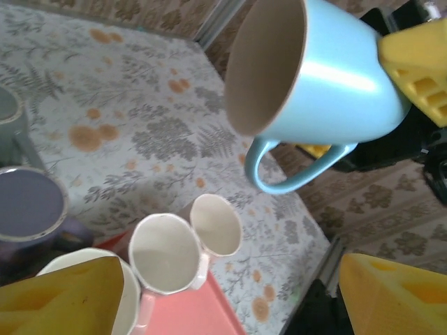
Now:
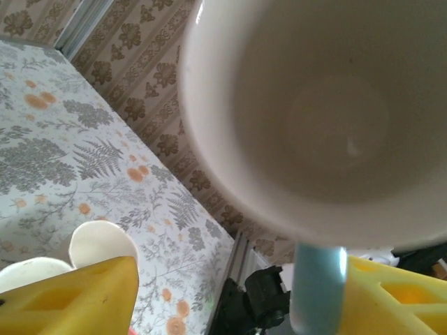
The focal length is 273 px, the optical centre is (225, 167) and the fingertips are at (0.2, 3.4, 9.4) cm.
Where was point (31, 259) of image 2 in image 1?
[164, 214]
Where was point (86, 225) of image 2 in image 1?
[205, 196]
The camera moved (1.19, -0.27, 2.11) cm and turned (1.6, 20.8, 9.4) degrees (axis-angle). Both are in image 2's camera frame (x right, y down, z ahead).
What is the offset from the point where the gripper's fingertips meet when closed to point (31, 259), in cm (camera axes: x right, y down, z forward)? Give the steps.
Match in image 1: (164, 214)
Lens distortion: small, but the shift is too small to rely on once the turn is undone
Estimated depth ≈ 23.2 cm
Right of the camera ≈ -16.8 cm
Down from the camera ≈ 7.9 cm
From the fingertips = (right, down, depth) − fingertips = (-16.8, 7.9, 23.2) − (0.2, 3.4, 9.4) = (-17.0, 4.5, 13.8) cm
Is that point where the fingertips would close? no
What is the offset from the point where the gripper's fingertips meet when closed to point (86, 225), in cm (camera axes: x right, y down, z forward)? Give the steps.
Match in image 1: (205, 196)
Lens distortion: small, but the shift is too small to rely on once the turn is undone
Estimated depth ≈ 29.9 cm
Right of the camera ≈ -15.5 cm
Down from the camera ≈ 6.3 cm
From the fingertips = (right, down, depth) − fingertips = (-15.5, 6.3, 29.9) − (0.2, 3.4, 9.4) = (-15.7, 2.9, 20.5) cm
Is that point where the fingertips would close? no
